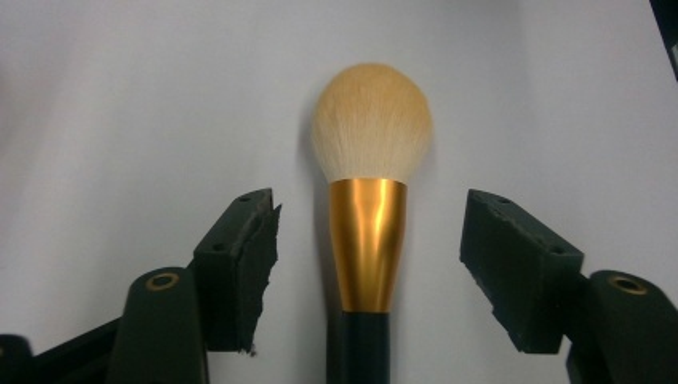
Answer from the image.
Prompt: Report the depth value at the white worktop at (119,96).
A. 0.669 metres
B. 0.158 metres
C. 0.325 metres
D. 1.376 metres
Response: B

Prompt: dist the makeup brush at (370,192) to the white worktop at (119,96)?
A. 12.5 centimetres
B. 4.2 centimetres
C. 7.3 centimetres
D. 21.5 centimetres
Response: A

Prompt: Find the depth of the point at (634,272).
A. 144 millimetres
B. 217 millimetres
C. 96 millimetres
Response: A

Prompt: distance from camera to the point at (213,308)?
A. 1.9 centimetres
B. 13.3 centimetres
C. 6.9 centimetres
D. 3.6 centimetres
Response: C

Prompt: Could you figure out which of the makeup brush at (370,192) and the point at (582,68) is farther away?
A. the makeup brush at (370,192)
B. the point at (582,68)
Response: B

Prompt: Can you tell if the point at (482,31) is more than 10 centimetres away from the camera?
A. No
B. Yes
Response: B

